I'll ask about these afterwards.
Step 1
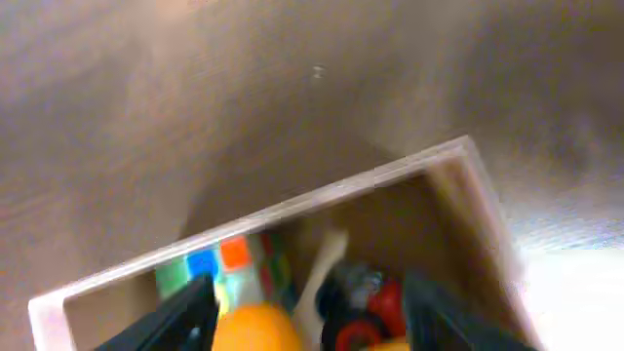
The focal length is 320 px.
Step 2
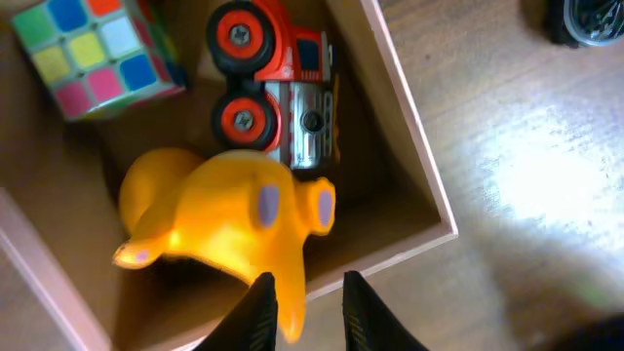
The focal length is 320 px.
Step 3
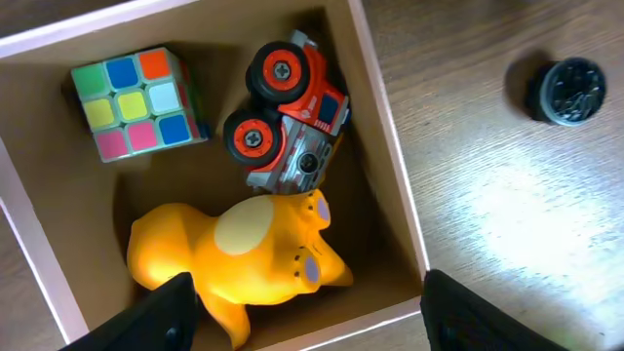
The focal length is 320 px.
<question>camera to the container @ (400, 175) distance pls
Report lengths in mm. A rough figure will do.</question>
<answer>163</answer>
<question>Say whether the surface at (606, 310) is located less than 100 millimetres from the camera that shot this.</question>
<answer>Nope.</answer>
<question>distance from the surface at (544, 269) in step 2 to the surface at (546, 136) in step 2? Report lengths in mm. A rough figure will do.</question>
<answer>115</answer>
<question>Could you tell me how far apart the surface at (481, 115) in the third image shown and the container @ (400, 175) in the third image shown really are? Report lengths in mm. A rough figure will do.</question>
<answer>147</answer>
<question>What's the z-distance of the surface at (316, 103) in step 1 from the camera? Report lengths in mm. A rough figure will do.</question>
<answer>226</answer>
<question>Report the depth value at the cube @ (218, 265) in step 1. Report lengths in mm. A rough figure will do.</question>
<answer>168</answer>
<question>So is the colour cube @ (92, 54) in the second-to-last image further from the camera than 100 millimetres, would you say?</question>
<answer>Yep.</answer>
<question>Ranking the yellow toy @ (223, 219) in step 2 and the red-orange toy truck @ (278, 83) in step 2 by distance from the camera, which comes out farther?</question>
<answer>red-orange toy truck</answer>
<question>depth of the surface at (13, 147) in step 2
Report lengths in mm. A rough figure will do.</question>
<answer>157</answer>
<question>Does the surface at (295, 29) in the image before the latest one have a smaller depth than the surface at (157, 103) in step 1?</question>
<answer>Yep.</answer>
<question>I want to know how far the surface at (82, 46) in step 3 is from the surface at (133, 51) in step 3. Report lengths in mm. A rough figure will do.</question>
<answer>30</answer>
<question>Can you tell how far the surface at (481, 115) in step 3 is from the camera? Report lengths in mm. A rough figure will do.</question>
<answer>263</answer>
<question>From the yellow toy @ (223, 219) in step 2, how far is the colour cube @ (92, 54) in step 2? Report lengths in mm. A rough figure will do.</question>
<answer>115</answer>
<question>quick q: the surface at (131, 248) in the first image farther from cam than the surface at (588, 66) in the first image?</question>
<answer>Yep.</answer>
